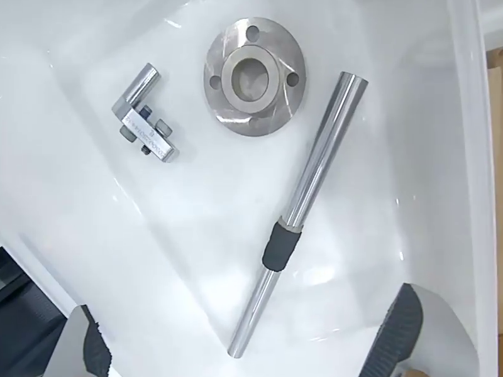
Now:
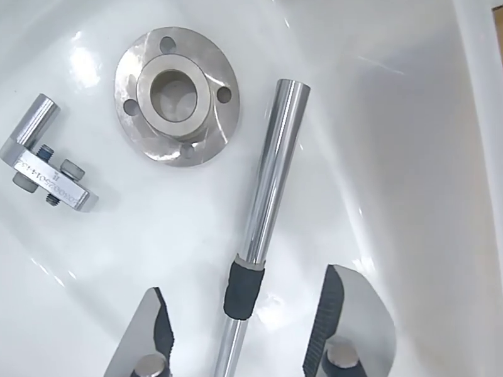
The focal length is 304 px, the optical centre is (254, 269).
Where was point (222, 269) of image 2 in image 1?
[267, 225]
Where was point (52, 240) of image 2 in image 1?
[140, 181]
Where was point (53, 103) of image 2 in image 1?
[157, 71]
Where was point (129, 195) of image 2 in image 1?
[204, 153]
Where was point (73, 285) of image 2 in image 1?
[150, 218]
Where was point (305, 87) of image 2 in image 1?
[363, 81]
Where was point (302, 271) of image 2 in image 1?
[336, 241]
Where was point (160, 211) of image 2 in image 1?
[226, 170]
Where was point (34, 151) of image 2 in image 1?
[138, 109]
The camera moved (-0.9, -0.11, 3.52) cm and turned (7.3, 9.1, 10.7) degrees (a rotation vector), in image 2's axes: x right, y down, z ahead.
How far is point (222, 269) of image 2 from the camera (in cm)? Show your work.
Same point in image 1: (267, 225)
Lens distortion: small
With the camera's turn undone = (267, 225) rotated by (-7.3, -9.1, -10.7) degrees = (214, 267)
Shift in x = 214 − 222 = -8 px, too small to triangulate
Depth by eye ≈ 18.6 cm
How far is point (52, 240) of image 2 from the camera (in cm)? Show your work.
Same point in image 1: (140, 181)
Lens distortion: small
With the camera's turn undone = (140, 181) rotated by (-7.3, -9.1, -10.7) degrees = (73, 245)
Shift in x = 73 − 52 = 21 px
Pixels from centre = 73 − 254 = -181 px
Depth = (focal length × move right − pixels from centre × move ahead) ÷ shift = (304 × (-0.9) − (-181) × 3.52) ÷ 21 = (-273.6 − (-637.12)) ÷ 21 = 363.52 ÷ 21 = 17.3 cm
